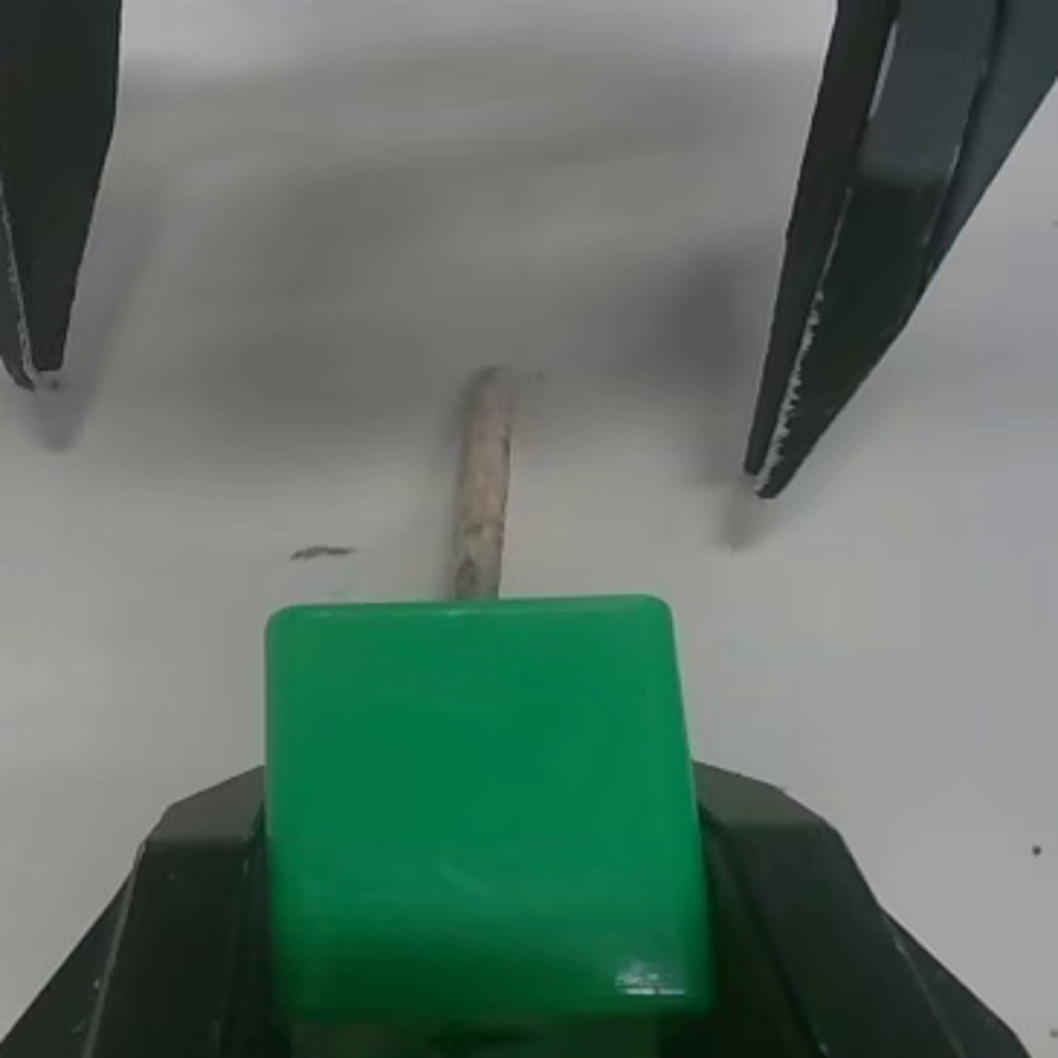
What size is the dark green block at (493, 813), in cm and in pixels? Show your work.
Physical size ≈ 2.8 cm
Endpoints: (268, 824), (693, 804)
Size in pixels = √((693 − 268)² + (824 − 804)²) = 425 px
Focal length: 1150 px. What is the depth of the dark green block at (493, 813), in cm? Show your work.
Distance from the camera = focal length × physical size / size in pixels = 1150 × 2.8 / 425 = 7.6 cm
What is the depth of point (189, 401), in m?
0.125
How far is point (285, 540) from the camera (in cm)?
11.5
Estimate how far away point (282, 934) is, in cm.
7.3
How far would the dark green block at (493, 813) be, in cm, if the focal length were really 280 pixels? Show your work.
Distance from the camera = focal length × physical size / size in pixels = 280 × 2.8 / 425 = 1.8 cm
